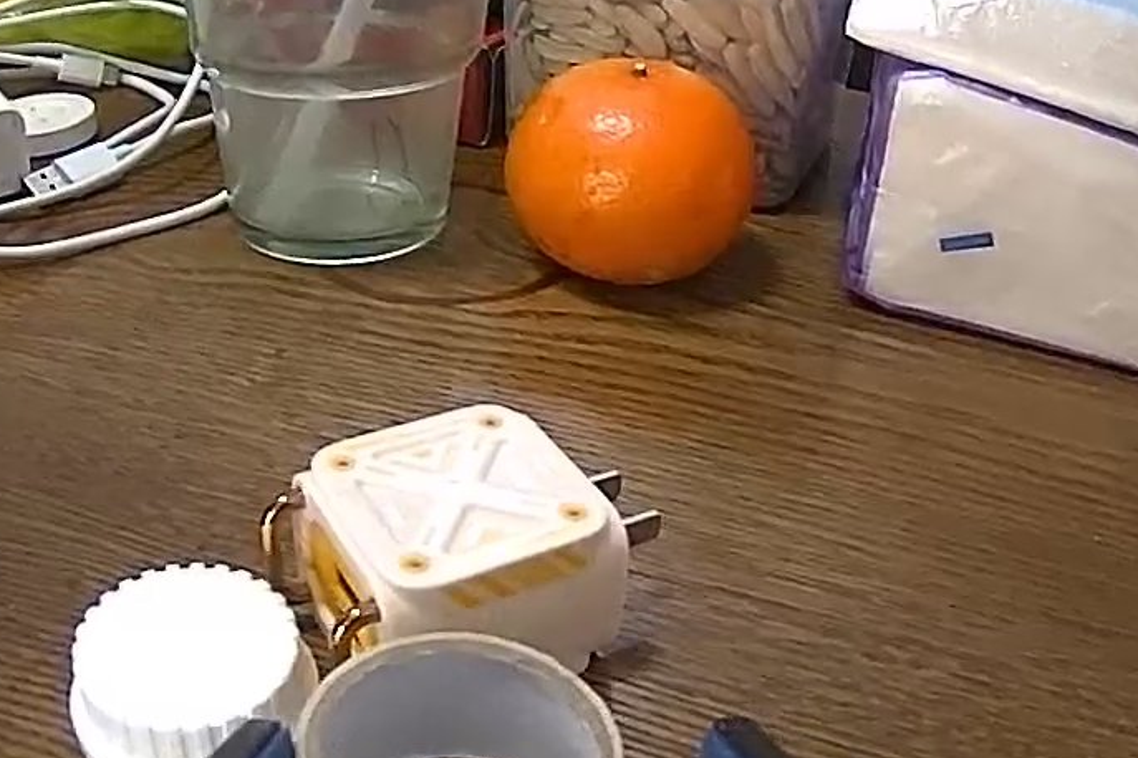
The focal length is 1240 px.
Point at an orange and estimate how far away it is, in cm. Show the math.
Pixel: (630, 163)
Edge pixels: (505, 157), (752, 185)
Apparent size = √((752 - 505)² + (185 - 157)²) = 249 px
Physical size ≈ 6.4 cm
Distance from the camera = focal length · physical size / apparent size = 1240 · 6.4 / 249 = 31.9 cm
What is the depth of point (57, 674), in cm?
20.6
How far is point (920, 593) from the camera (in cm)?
23.4
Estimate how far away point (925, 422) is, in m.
0.281
